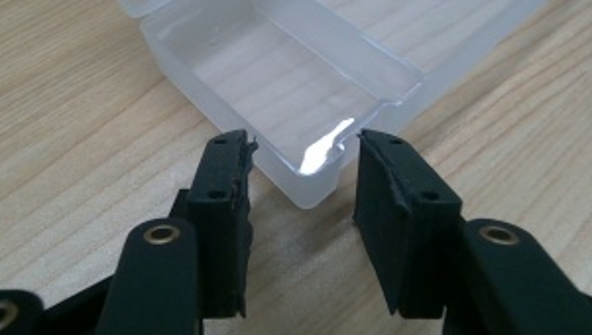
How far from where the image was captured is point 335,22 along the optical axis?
5.24 inches

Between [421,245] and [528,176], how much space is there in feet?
0.201

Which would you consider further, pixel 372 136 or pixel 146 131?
pixel 146 131

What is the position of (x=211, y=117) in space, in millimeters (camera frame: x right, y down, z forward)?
(-25, -15, 126)

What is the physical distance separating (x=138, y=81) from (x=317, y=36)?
0.197 feet

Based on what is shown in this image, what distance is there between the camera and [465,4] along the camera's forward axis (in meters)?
0.148

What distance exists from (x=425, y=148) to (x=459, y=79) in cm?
2.8

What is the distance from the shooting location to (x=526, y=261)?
6.5 cm

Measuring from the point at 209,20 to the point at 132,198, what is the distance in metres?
0.067

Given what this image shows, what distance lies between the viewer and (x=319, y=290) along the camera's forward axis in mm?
104

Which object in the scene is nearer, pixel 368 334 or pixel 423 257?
pixel 423 257

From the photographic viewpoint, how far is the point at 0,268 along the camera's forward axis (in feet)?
0.348

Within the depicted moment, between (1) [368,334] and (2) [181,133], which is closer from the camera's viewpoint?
(1) [368,334]

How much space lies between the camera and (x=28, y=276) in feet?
0.345

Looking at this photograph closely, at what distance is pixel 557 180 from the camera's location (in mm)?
117

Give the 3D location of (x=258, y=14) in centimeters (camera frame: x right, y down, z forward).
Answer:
(-1.3, -5.4, 14.7)

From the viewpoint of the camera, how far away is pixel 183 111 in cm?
12.9
